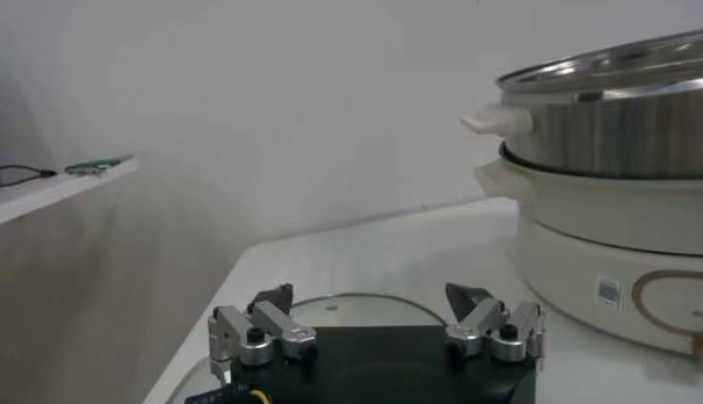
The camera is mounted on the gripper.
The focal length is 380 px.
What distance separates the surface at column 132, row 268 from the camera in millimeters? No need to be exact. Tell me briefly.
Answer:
764 mm.
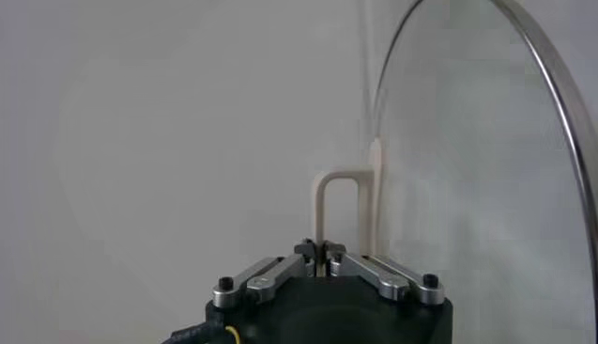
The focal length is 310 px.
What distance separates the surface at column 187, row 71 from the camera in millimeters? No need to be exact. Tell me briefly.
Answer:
566 mm.
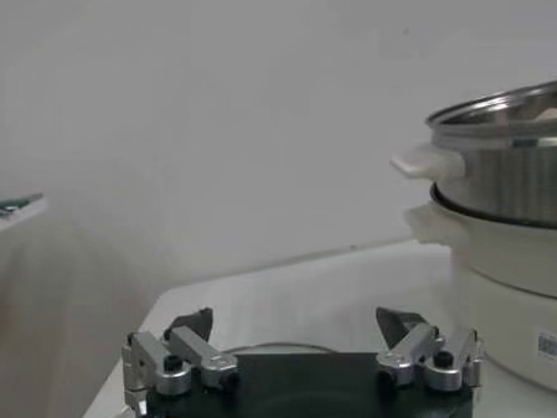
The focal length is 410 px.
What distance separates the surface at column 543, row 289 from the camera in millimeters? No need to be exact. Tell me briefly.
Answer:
296 mm.
